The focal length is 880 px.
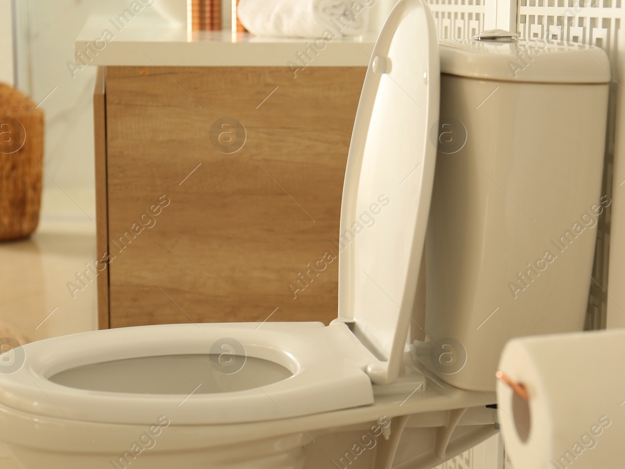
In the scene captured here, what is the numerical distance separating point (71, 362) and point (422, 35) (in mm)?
572

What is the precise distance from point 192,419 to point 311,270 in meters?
0.85

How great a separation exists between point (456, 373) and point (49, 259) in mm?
2100

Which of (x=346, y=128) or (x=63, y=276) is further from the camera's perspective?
(x=63, y=276)

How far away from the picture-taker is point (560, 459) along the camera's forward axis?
1.92 ft

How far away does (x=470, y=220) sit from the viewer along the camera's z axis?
0.95 metres

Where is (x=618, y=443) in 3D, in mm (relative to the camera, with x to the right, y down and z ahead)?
(212, 145, 598)

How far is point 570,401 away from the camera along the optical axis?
0.58m

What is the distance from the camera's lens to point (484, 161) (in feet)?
3.03

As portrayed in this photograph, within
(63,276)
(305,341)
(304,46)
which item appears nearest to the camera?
(305,341)

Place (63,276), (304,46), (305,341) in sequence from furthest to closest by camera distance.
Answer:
(63,276)
(304,46)
(305,341)

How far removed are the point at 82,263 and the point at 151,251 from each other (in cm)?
120

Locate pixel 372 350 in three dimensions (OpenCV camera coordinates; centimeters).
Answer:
(7, 14, 108)

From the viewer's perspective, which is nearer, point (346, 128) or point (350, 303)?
point (350, 303)

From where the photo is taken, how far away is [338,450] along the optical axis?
3.37ft

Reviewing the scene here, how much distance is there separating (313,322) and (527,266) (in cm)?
35

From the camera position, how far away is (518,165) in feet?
2.98

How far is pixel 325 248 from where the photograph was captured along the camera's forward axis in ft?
5.64

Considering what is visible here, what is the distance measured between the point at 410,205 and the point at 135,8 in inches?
102

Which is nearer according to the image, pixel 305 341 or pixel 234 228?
pixel 305 341

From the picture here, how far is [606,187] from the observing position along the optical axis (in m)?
0.96

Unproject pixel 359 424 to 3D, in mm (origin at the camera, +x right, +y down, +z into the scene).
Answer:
(53, 213, 981)

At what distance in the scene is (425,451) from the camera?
3.53 ft
